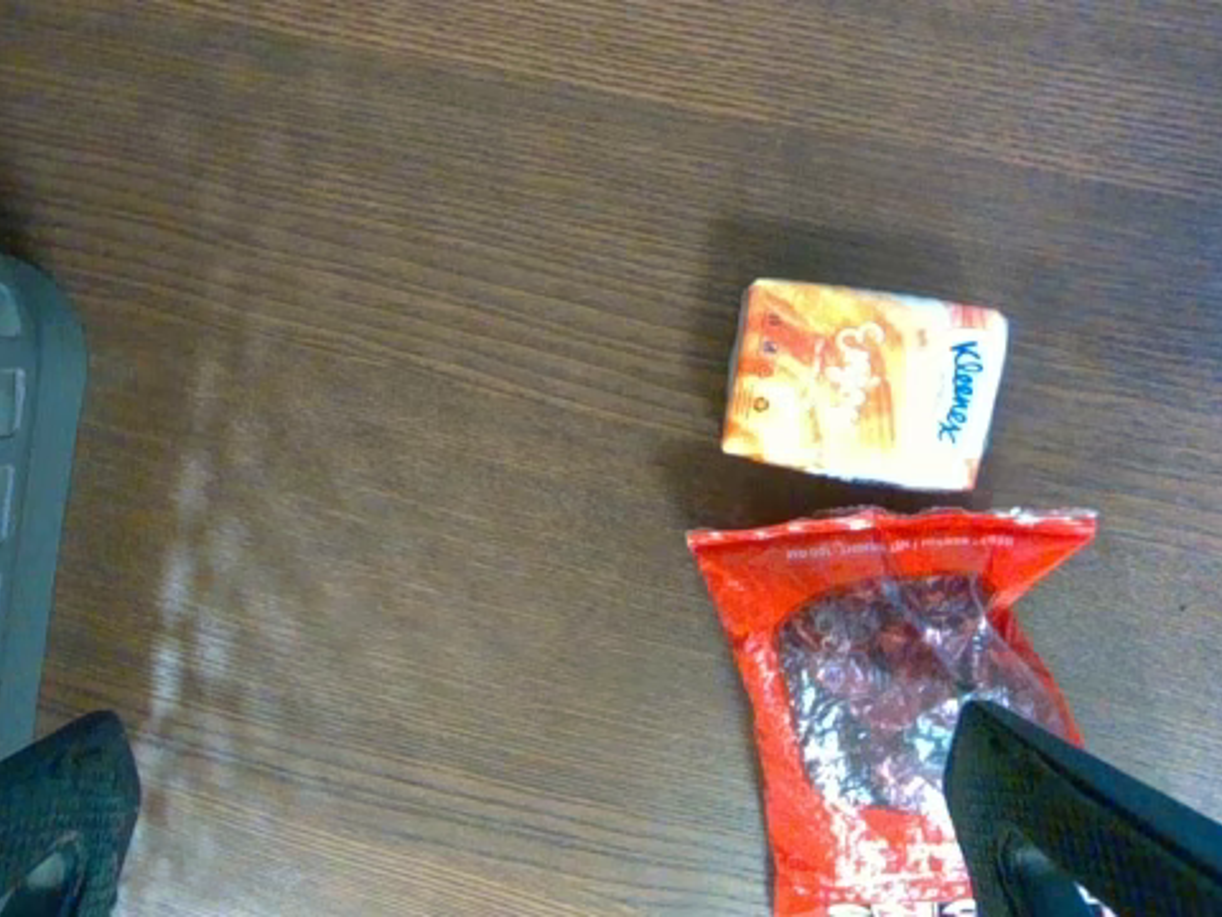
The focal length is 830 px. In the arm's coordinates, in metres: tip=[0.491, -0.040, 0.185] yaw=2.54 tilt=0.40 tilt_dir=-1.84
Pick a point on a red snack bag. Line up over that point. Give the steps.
Red snack bag: at (864, 597)
Spot straight below the gripper: (620, 518)
Offset right in the image ≈ 0.073 m
Offset up in the image ≈ -0.016 m
Image right, in the arm's axes = (cos(yaw), sin(yaw)) = (cos(2.54), sin(2.54)) = (-0.824, 0.566)
Image up, in the arm's axes = (-sin(yaw), cos(yaw)) = (-0.566, -0.824)
Move = offset right × image right + offset up × image up = 0.073 × (-0.824, 0.566) + (-0.016) × (-0.566, -0.824) = (-0.051, 0.055) m
Target = tip + move = (0.491, -0.040) + (-0.051, 0.055) = (0.440, 0.015) m
Distance to move = √((-0.051)² + 0.055²) = 0.075 m
Already lined up (within 0.02 m)? 0.075 ≥ 0.02, so no
